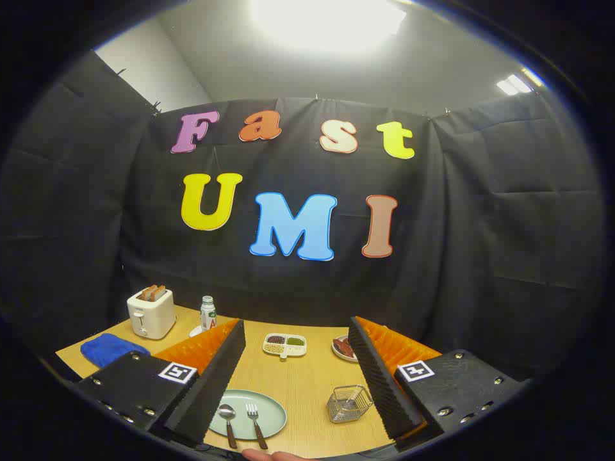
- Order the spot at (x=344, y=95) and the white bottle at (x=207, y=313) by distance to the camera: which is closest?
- The white bottle at (x=207, y=313).
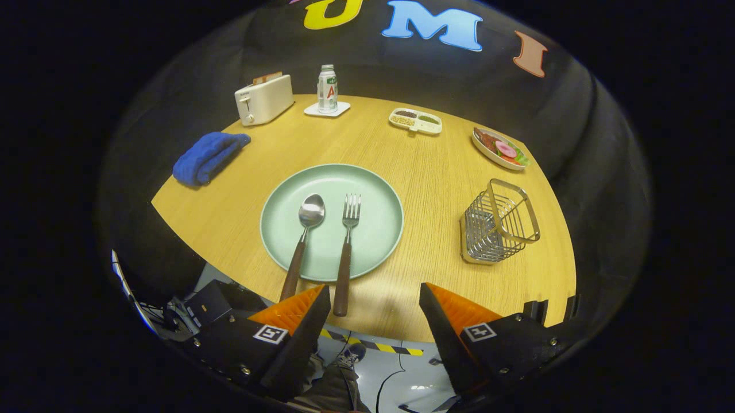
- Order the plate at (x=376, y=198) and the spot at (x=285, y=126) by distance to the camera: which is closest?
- The plate at (x=376, y=198).
